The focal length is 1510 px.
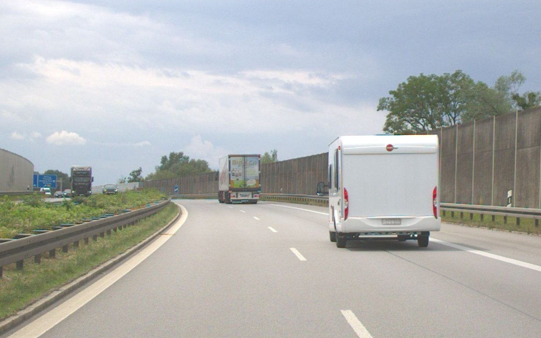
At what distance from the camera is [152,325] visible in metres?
16.4

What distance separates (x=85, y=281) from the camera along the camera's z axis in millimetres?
22491

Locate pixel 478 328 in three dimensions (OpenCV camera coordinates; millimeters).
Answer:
(2171, 1651, 15705)

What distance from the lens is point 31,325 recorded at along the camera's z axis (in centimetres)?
1640

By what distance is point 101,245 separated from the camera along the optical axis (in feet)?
102

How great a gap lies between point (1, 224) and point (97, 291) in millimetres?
2888

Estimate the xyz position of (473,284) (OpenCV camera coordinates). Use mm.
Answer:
(3022, 1703, 22454)

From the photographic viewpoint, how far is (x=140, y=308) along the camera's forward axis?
61.3 feet

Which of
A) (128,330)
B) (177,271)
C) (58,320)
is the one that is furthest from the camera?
(177,271)

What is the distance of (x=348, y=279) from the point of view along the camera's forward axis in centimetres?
2365

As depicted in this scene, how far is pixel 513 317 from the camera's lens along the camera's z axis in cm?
1689

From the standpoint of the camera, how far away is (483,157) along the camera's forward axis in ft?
217

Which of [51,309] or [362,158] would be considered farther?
[362,158]

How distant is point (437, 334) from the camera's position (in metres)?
15.1

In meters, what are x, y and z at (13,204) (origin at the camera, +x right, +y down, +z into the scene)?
(-4.52, 0.61, 26.63)

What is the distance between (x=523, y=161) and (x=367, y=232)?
86.7 ft

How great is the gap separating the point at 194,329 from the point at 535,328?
3.53 metres

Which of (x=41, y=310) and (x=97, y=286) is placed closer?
(x=41, y=310)

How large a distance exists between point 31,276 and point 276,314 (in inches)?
212

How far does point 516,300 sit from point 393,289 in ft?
8.83

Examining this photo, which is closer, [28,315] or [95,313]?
[28,315]

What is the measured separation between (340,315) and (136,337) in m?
3.15

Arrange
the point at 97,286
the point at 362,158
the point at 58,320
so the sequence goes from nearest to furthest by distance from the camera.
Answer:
the point at 58,320 → the point at 97,286 → the point at 362,158
